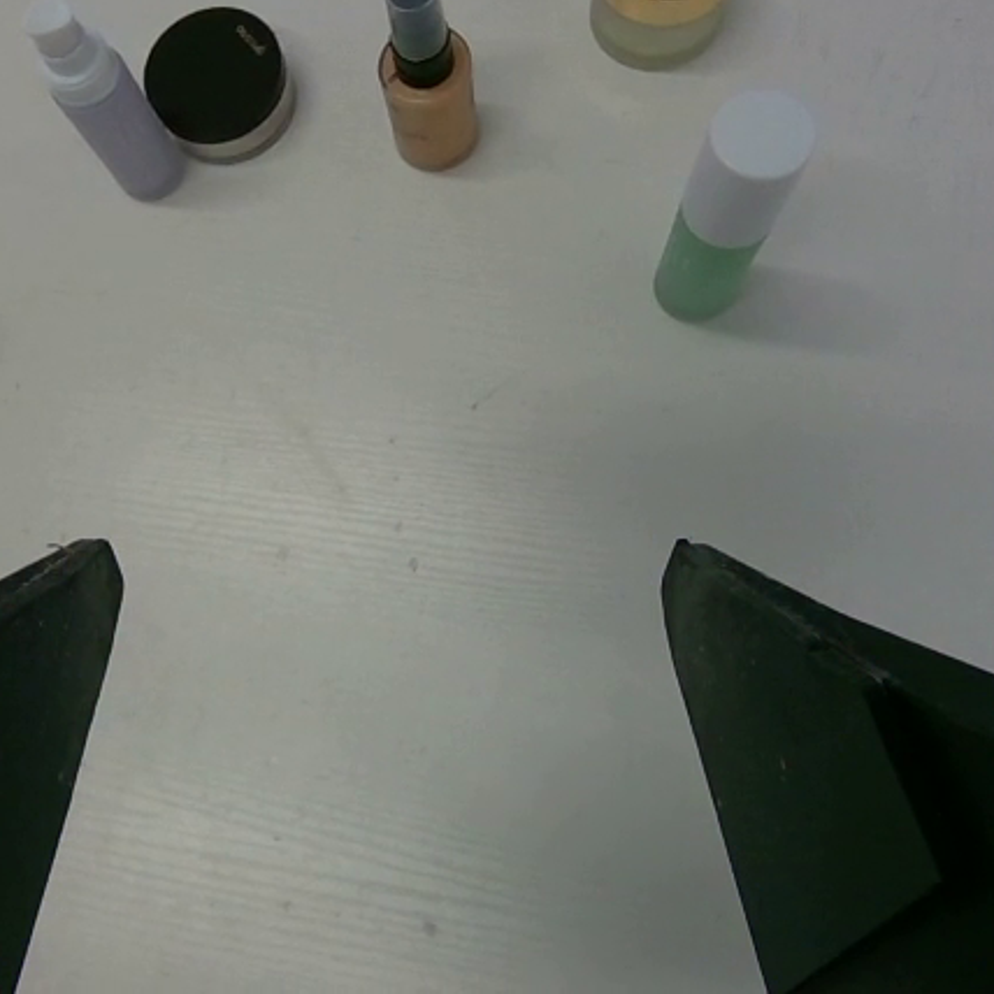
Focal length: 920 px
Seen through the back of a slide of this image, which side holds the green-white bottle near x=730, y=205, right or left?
left
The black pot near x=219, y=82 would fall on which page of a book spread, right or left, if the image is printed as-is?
left
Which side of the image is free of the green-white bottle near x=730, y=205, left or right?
left
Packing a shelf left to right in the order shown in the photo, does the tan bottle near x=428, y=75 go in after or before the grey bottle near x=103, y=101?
after
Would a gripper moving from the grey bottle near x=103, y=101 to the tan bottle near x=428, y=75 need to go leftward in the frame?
no
